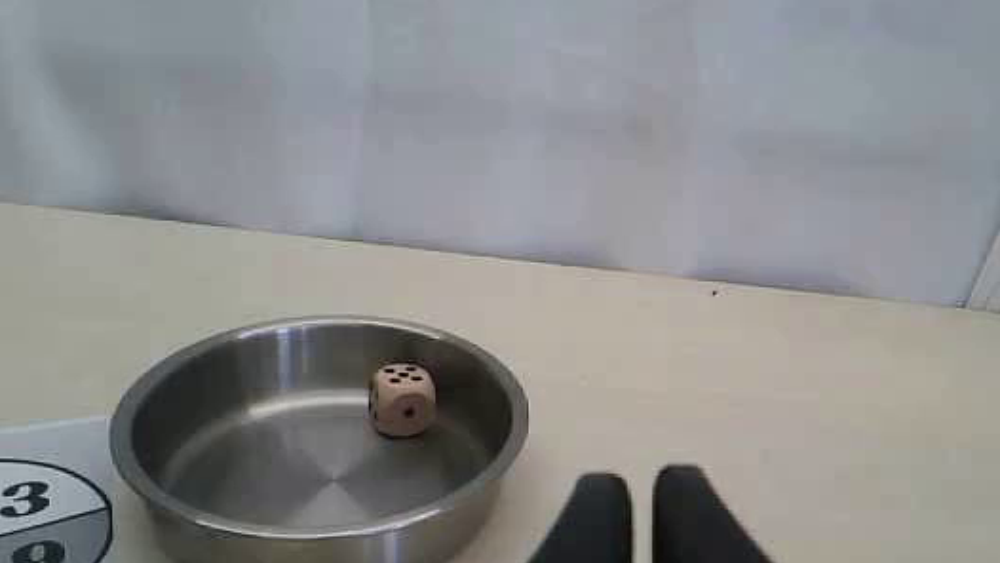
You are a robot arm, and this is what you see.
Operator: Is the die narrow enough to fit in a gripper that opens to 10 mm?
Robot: No.
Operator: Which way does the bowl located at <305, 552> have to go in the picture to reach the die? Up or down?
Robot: Up.
